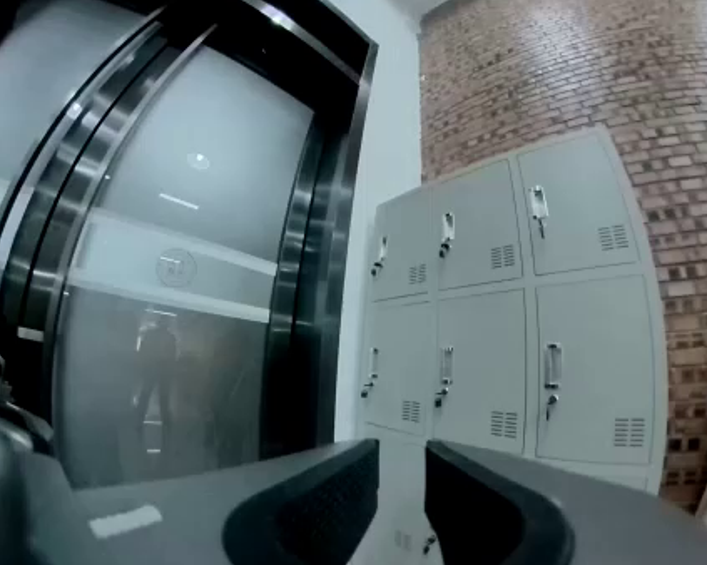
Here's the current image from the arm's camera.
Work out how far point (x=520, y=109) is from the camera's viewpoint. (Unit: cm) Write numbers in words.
One hundred seventeen centimetres
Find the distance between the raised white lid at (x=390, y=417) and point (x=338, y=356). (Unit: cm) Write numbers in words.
Not in this picture
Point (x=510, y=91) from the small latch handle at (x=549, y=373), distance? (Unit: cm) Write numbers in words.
One hundred seventy-seven centimetres
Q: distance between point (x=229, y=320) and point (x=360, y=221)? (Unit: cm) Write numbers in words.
Sixty-four centimetres
